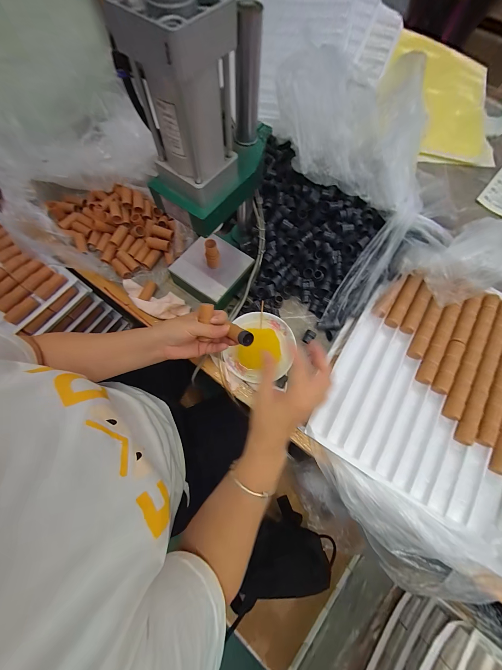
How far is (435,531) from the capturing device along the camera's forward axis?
337 mm

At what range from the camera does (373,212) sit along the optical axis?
477mm

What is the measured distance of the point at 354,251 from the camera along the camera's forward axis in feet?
1.577

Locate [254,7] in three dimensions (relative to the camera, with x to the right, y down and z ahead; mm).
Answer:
(3, -297, 220)

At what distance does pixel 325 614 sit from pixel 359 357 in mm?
711

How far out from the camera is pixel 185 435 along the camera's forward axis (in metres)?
0.568

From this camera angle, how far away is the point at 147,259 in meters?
0.520

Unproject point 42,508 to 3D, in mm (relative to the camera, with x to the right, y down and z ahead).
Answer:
(-146, 121, 168)

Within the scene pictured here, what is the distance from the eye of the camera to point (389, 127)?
0.407m

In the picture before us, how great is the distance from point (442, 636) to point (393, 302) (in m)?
0.569

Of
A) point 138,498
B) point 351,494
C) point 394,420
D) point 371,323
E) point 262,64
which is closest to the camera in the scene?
point 138,498

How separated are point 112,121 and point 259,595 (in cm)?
113.6

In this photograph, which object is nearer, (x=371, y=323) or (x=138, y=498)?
(x=138, y=498)

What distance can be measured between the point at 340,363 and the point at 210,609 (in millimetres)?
358

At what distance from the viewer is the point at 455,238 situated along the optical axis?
438 millimetres

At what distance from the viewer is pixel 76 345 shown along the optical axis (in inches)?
14.41

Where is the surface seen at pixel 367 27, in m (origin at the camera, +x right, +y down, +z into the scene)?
(0.259, -0.685, 0.538)

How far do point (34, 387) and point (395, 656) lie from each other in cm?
76.6

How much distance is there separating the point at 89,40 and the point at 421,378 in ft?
2.934

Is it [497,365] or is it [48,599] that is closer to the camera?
[48,599]

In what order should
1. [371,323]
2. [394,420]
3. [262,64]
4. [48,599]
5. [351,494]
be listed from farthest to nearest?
[262,64]
[371,323]
[394,420]
[351,494]
[48,599]

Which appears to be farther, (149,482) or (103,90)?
(103,90)

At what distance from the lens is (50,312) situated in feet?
1.596
